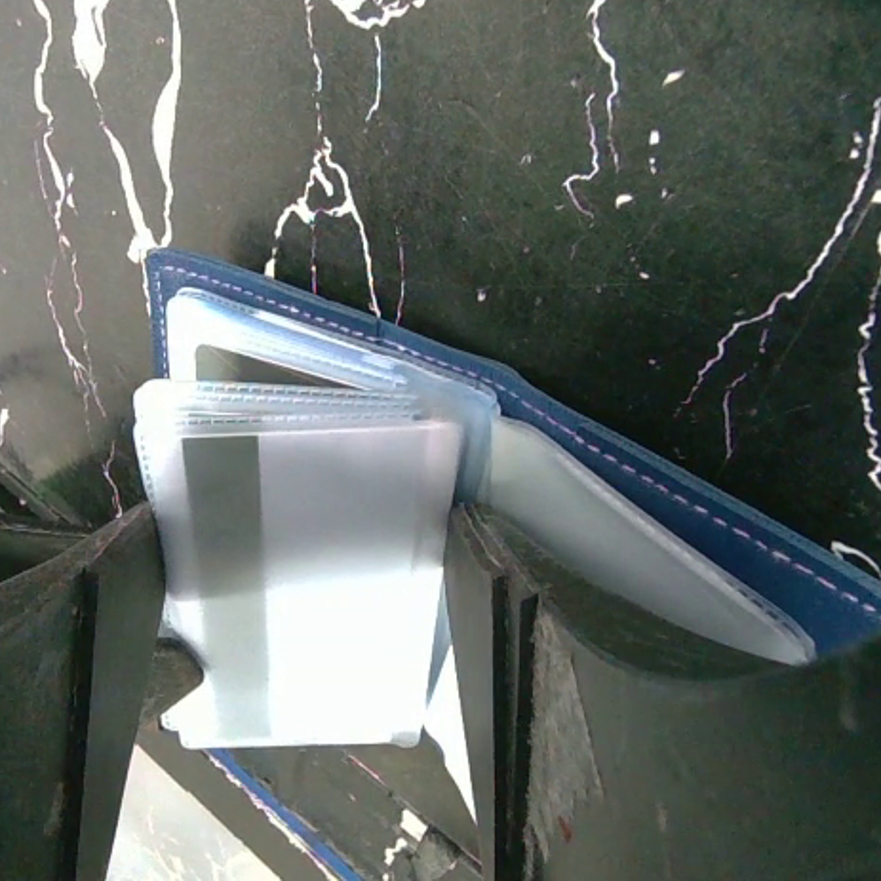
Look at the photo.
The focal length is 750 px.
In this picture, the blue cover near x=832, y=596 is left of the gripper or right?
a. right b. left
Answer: a
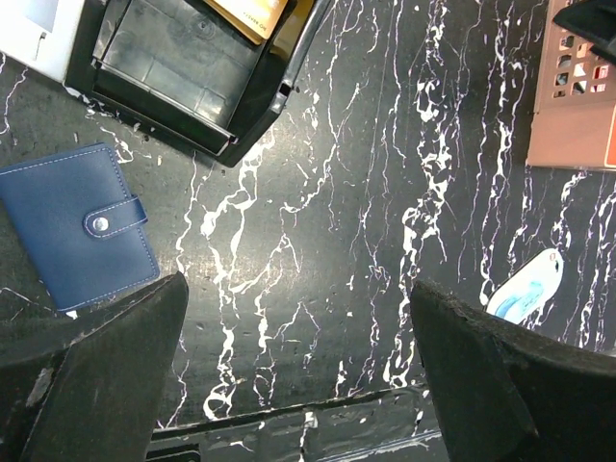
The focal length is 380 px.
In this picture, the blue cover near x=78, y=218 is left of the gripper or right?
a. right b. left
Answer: b
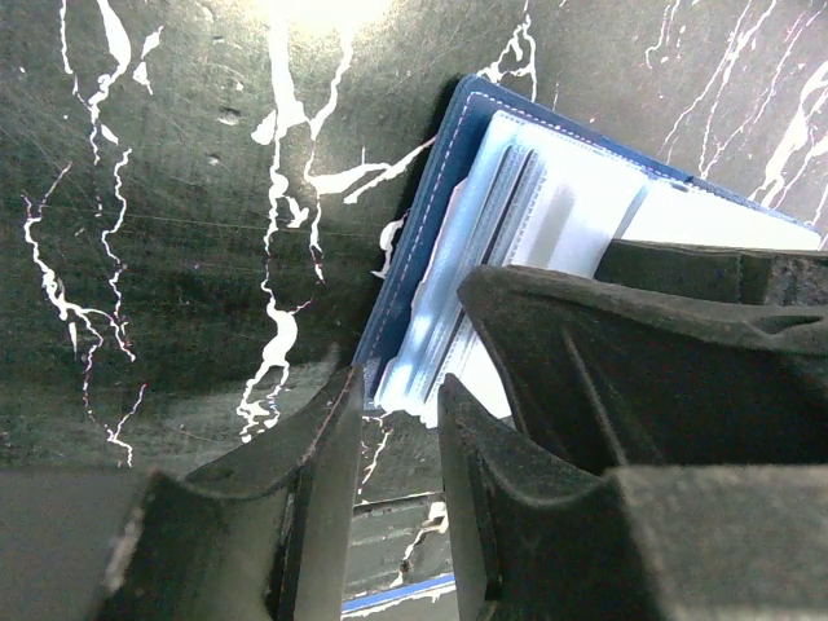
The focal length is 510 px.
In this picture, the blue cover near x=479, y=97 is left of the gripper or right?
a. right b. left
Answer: a
